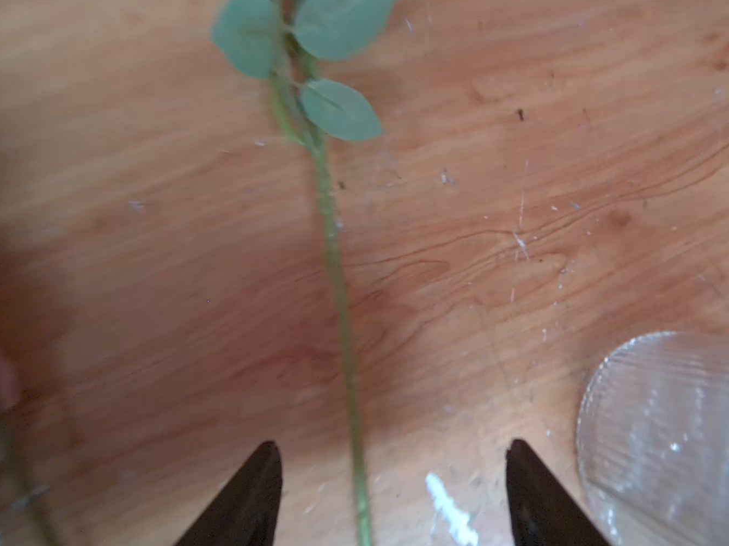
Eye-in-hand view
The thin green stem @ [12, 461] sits 15 cm from the gripper's fingertips.
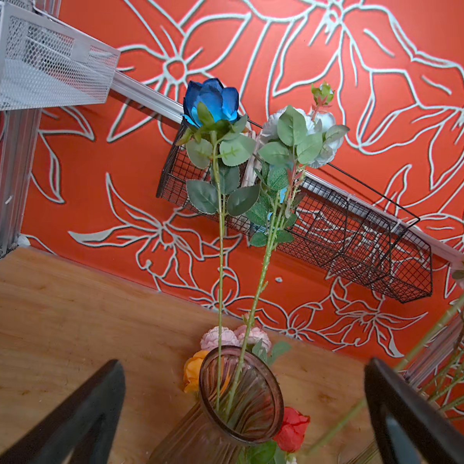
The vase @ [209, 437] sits 23 cm from the gripper's fingertips.
